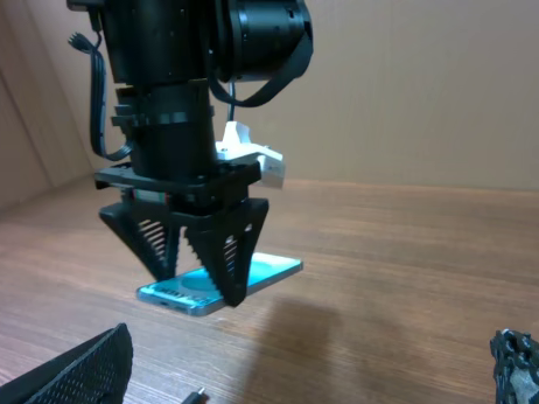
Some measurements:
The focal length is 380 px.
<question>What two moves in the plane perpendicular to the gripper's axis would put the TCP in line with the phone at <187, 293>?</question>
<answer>The gripper should go 92 mm to the left and 96 mm down.</answer>
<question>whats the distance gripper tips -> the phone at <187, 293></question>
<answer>Close to 199 mm.</answer>
